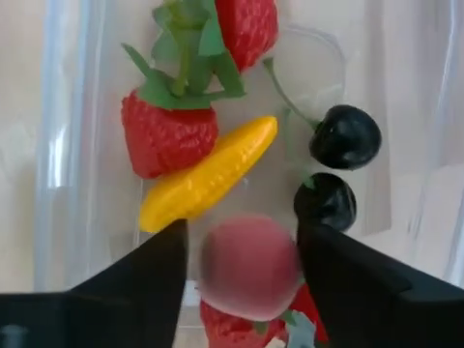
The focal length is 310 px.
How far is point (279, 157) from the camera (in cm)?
13.2
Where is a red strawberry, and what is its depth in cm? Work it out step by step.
Pixel: (172, 135)
Edges: (126, 137), (215, 120)
Size in pixels = √((215 - 126)² + (137 - 120)²) = 91 px
Physical size ≈ 2.9 cm
Distance from the camera = focal length × physical size / size in pixels = 310 × 2.9 / 91 = 9.9 cm
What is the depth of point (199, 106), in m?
0.099
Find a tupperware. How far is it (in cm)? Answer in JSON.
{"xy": [408, 58], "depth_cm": 13.7}
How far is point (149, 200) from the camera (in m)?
0.101
